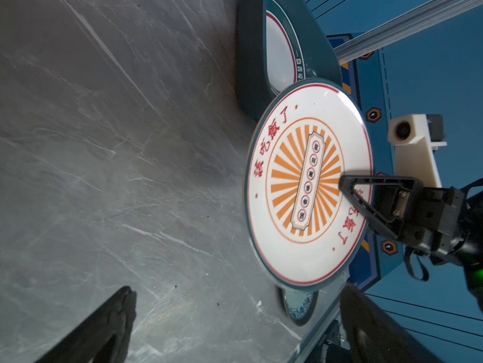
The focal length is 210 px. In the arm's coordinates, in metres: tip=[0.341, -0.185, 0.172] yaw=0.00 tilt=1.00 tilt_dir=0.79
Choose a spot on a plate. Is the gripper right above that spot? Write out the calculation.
Plate: pixel (310, 144)
Spot straight below the gripper: (109, 256)
Error right in the picture ≈ 0.118 m
Error up in the picture ≈ 0.096 m
Picture right, in the arm's axes = (cos(yaw), sin(yaw)) = (cos(0.00), sin(0.00)) = (1.000, 0.000)
Picture up, in the arm's axes = (-sin(yaw), cos(yaw)) = (0.000, 1.000)
Move = error right × picture right + error up × picture up = 0.118 × (1.000, 0.000) + 0.096 × (0.000, 1.000) = (0.118, 0.096) m
New position = tip + move = (0.341, -0.185) + (0.118, 0.096) = (0.459, -0.089) m
Length of the move = √(0.118² + 0.096²) = 0.152 m
Lined up (within 0.02 m)? 0.152 ≥ 0.02, so no
